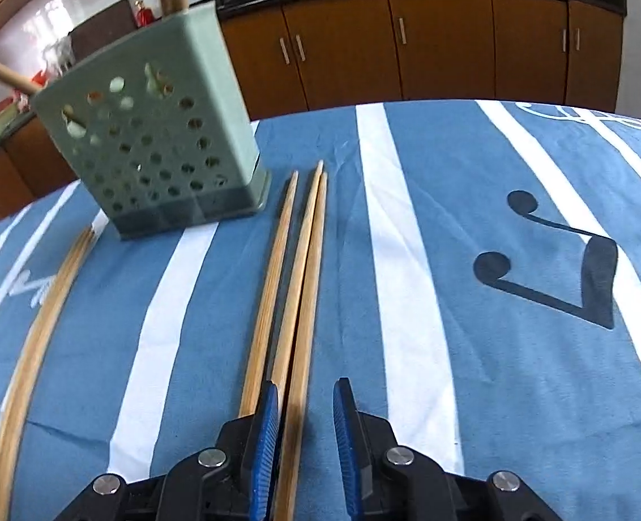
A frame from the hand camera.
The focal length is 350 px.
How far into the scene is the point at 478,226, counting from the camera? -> It's 19.1 centimeters away.
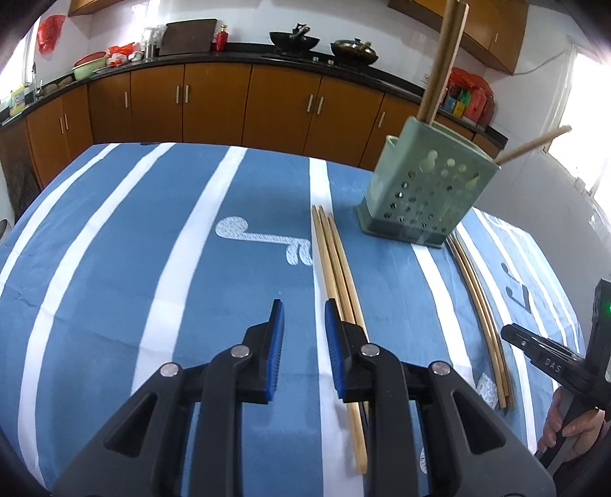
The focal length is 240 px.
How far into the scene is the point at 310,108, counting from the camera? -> It's 114.9 centimeters away.
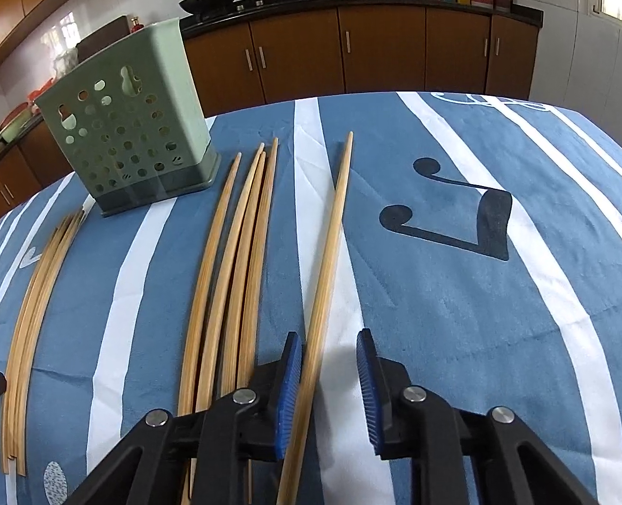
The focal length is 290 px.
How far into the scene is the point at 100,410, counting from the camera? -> It's 11.5 centimeters away.
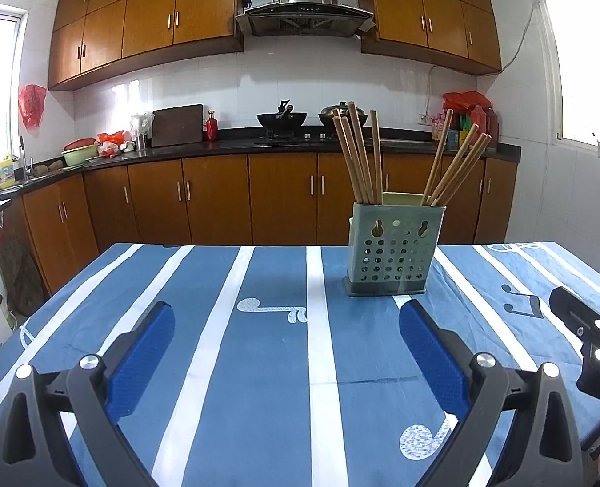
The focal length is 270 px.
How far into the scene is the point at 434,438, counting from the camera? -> It's 18.0 centimeters away.
